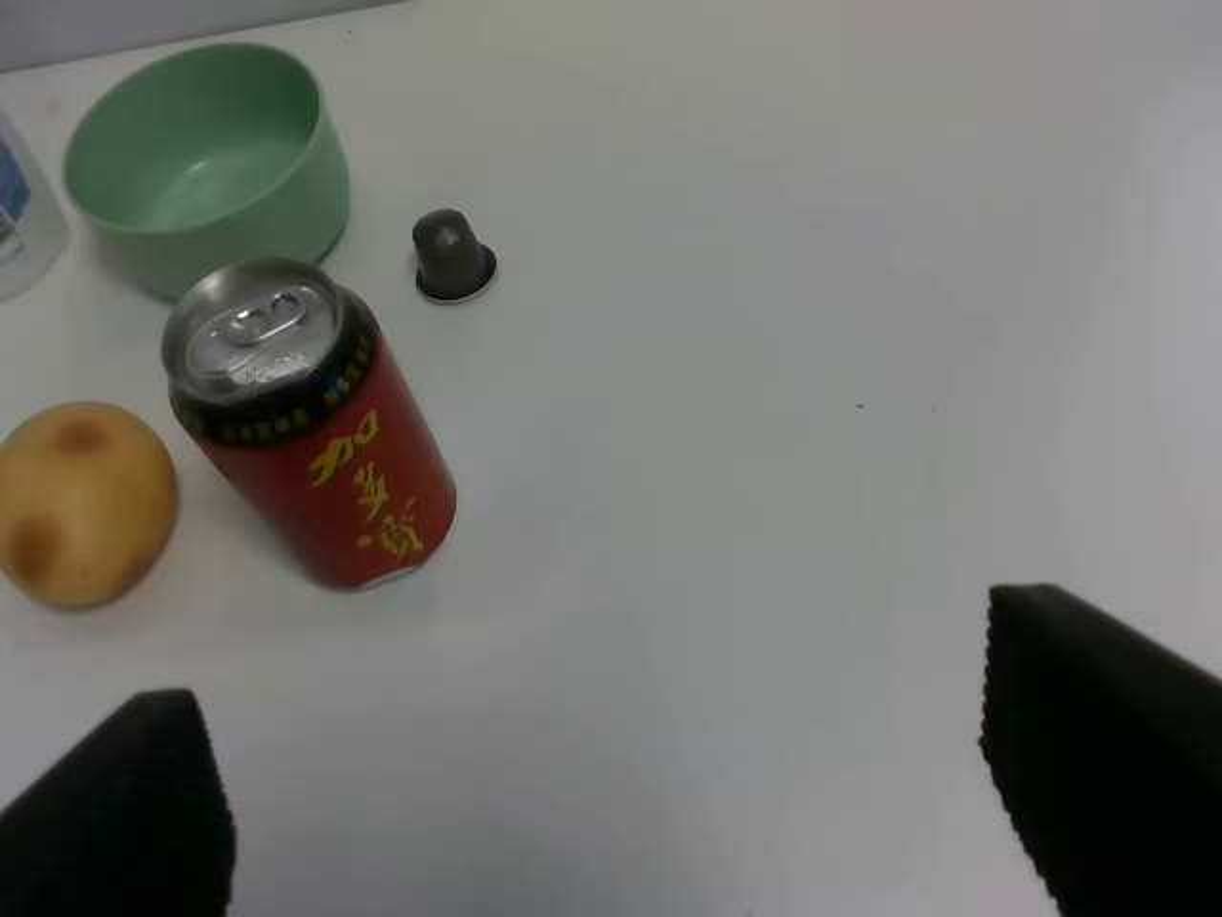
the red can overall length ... 12 cm
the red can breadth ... 6 cm
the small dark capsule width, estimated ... 3 cm
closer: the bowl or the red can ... the red can
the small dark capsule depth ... 49 cm
